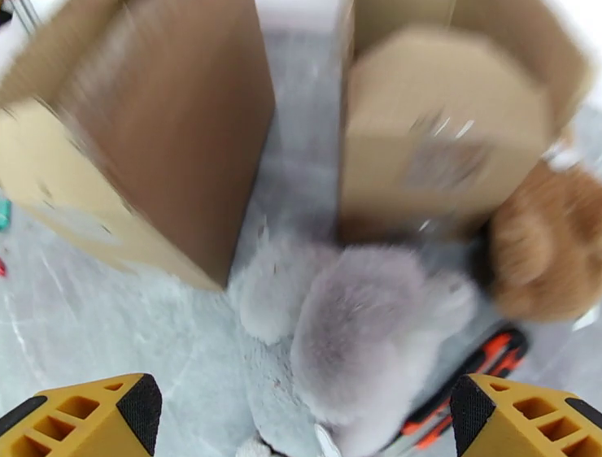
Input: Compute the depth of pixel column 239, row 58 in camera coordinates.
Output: 25.6 cm
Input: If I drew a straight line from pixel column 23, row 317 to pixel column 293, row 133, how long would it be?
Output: 40.5 cm
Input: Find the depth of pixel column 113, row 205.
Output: 16.0 cm
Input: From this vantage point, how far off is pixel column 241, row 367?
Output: 27.5 cm
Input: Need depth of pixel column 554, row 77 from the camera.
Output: 14.3 cm
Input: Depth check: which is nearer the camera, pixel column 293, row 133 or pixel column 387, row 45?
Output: Pixel column 387, row 45
